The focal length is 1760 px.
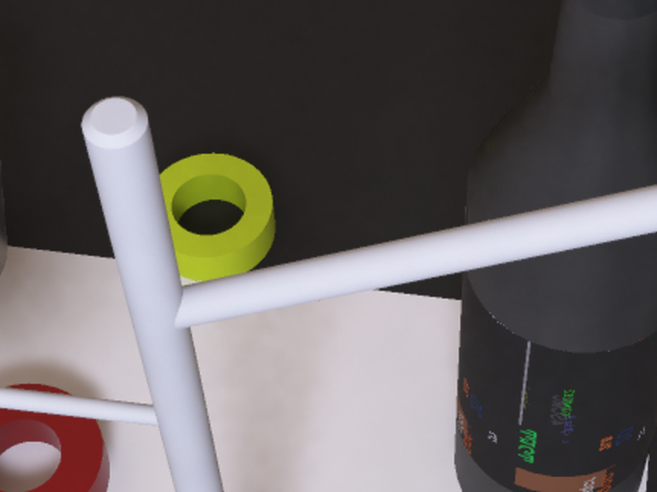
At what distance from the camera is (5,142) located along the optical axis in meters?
0.801

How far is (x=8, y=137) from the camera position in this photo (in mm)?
802

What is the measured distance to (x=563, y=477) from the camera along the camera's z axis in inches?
24.82

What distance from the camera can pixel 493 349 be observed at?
580mm

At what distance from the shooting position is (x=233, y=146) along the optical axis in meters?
0.795

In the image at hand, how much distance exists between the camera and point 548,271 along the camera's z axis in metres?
0.526

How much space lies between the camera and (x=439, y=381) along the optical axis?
2.373ft

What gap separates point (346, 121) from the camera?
0.801 meters

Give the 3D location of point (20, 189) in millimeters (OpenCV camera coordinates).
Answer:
(-136, -25, 786)

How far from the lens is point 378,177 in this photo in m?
0.783
